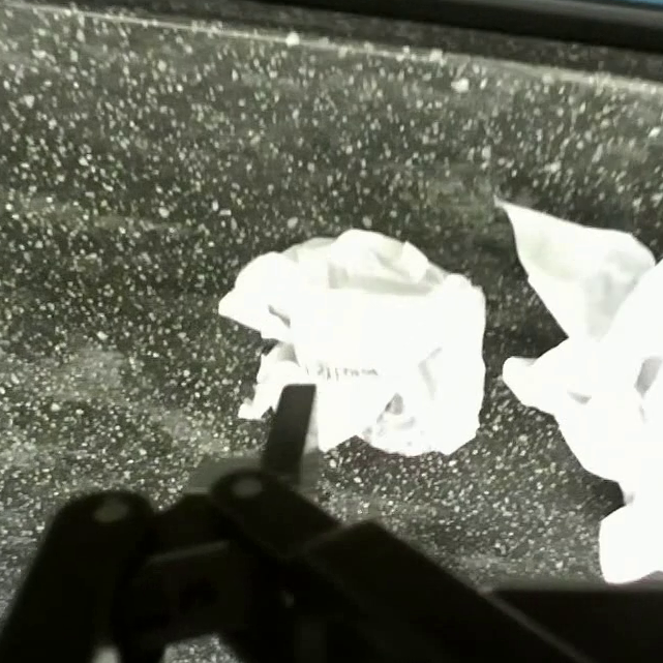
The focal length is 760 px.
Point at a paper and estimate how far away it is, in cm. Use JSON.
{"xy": [373, 318], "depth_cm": 24.3}
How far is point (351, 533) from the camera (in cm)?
9.6
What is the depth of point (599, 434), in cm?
26.4
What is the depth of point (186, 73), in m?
0.250
